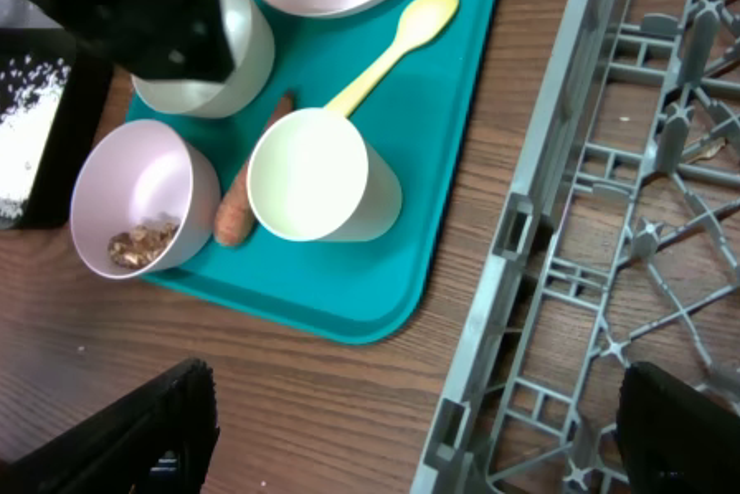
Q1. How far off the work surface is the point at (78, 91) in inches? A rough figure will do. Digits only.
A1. 1

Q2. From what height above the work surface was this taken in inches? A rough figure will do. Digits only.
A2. 13

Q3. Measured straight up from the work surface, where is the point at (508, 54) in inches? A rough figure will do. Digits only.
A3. 0

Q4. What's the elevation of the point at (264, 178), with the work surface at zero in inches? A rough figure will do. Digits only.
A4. 3

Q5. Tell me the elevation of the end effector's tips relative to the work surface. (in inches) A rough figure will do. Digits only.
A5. 10

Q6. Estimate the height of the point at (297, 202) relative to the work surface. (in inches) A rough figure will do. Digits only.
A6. 3

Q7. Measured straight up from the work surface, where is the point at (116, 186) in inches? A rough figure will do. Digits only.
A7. 1

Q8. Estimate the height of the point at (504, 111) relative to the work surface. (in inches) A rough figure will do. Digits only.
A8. 0

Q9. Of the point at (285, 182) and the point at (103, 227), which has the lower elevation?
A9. point at (103, 227)

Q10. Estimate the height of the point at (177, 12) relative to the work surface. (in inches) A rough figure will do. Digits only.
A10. 6

